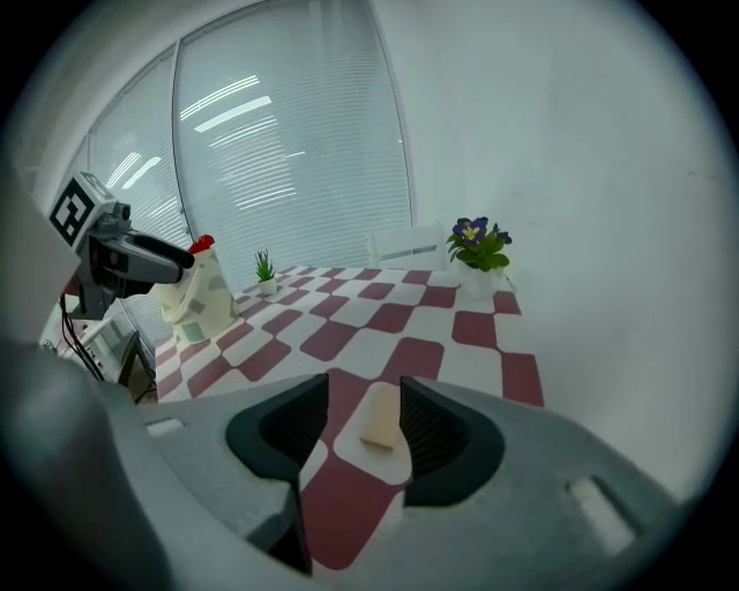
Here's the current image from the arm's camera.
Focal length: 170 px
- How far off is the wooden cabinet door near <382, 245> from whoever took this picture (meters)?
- I can't tell, because I don't see any wooden cabinet door.
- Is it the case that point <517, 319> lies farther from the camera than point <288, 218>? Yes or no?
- no
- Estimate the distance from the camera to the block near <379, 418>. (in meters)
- 0.138m
